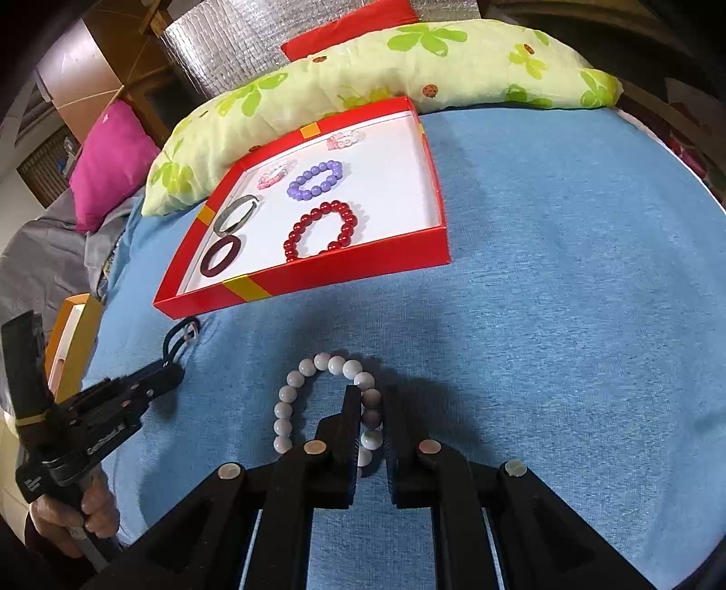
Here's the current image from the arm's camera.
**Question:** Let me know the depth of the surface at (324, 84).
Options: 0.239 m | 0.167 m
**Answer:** 0.239 m

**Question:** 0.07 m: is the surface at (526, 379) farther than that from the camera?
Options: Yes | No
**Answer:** Yes

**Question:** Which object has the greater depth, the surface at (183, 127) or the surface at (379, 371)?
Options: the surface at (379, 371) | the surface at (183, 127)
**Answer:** the surface at (183, 127)

